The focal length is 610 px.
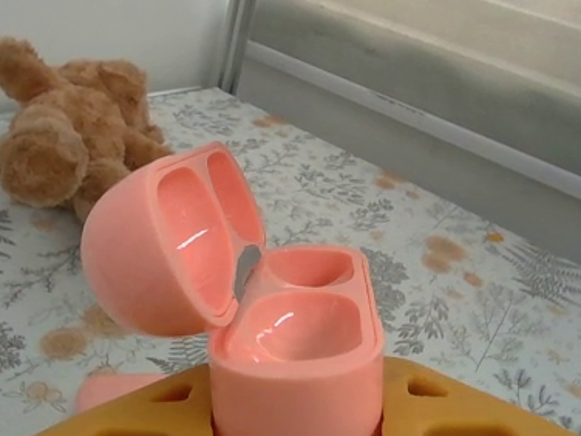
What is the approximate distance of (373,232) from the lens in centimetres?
64.5

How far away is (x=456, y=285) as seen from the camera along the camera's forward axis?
1.945 feet

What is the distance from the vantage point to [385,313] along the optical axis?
0.524 m

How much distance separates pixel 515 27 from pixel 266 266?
79.0cm

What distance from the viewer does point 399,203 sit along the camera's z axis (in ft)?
2.384

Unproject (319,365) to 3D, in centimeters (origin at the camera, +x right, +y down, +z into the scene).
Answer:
(0.3, 1.6, 6.8)

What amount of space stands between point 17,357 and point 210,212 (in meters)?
0.348

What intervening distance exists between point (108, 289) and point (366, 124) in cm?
87.7

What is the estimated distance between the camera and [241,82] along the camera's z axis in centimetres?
102.3

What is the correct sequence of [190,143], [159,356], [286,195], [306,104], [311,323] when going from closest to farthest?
[311,323] < [159,356] < [286,195] < [190,143] < [306,104]

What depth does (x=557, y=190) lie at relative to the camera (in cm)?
80.2

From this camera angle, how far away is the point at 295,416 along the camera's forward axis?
67 millimetres

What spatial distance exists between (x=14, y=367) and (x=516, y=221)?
0.672 meters

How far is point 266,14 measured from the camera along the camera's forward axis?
38.62 inches

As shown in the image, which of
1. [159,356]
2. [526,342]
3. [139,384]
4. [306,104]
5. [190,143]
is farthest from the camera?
[306,104]

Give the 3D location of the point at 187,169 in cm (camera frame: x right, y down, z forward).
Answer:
(-1.4, -0.7, 8.3)

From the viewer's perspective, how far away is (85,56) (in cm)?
78.9

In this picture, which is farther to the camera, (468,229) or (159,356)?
(468,229)

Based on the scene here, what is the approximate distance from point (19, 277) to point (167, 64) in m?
0.547

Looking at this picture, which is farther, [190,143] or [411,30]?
[411,30]

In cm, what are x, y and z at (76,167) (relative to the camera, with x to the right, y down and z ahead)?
(-15.1, -3.6, 42.6)

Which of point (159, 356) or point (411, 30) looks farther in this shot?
point (411, 30)

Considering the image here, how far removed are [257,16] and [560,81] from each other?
48.8 cm
